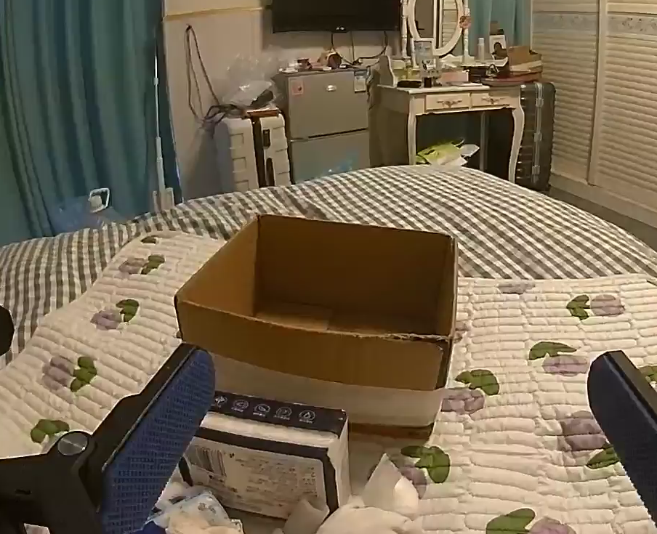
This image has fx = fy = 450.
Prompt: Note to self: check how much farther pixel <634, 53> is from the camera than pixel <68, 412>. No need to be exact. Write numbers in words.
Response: One thousand three hundred ninety-four millimetres

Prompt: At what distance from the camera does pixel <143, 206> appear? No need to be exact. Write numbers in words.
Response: Two thousand two hundred sixty-three millimetres

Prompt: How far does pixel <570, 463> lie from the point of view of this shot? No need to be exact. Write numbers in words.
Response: Three hundred three millimetres

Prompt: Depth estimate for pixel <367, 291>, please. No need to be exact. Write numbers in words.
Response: Five hundred millimetres

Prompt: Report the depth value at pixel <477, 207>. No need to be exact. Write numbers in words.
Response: Seven hundred five millimetres

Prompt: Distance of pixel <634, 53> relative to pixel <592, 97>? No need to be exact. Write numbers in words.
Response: Four hundred twenty-seven millimetres

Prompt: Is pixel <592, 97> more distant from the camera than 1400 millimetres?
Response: Yes

